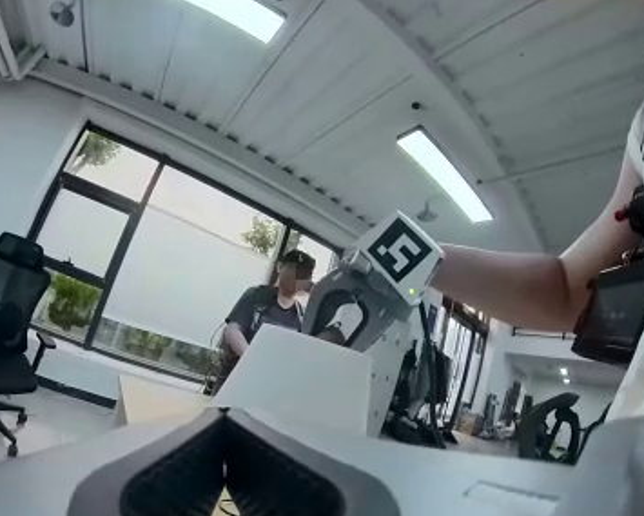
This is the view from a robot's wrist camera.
### please estimate depth for the surface at (124, 137)
Report lengths in m.
~2.24 meters

### Okay, the surface at (135, 60) versus the surface at (91, 286): which one's closer to the camera?
the surface at (135, 60)

### distance from camera to the surface at (187, 384) in m?
~2.35 meters

